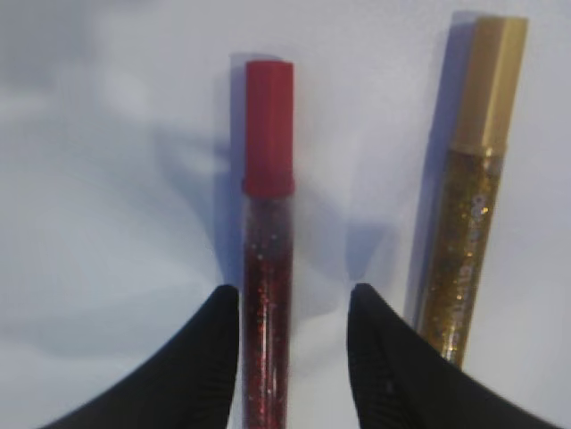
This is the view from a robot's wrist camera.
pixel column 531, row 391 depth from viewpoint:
15.2 centimeters
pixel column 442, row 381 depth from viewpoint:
7.5 centimeters
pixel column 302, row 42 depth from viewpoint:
10.8 centimeters
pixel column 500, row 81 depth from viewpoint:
10.4 centimeters
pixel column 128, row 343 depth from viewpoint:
13.4 centimeters
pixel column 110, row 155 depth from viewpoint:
11.4 centimeters
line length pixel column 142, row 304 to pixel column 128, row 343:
1.5 centimeters
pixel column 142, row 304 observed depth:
13.0 centimeters
